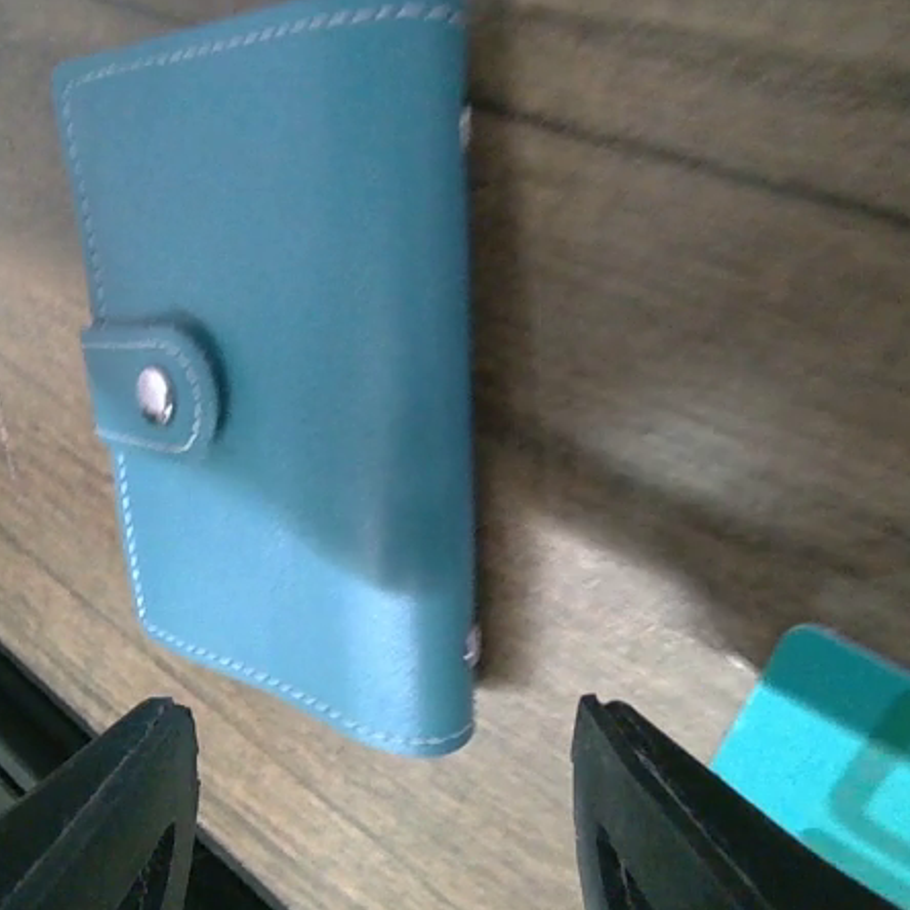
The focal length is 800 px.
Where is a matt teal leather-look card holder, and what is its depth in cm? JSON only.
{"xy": [265, 160], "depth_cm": 10.7}
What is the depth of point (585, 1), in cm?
9.6
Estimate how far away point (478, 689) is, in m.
0.135
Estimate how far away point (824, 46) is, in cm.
8.3
